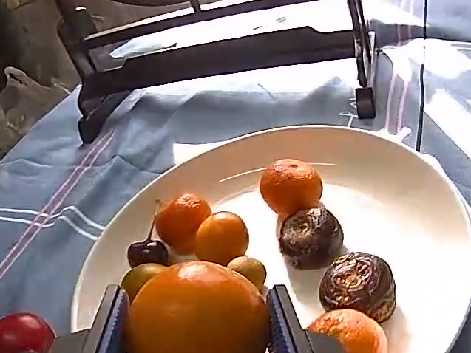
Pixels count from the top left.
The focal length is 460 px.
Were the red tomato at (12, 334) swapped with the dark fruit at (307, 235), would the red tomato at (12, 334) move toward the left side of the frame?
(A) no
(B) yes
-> (A) no
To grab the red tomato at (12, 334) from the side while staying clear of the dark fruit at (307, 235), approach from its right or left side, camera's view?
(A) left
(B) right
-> (A) left
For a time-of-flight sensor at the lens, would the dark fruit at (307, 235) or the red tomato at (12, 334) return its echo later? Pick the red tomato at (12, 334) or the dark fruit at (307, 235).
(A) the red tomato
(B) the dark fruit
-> (B) the dark fruit
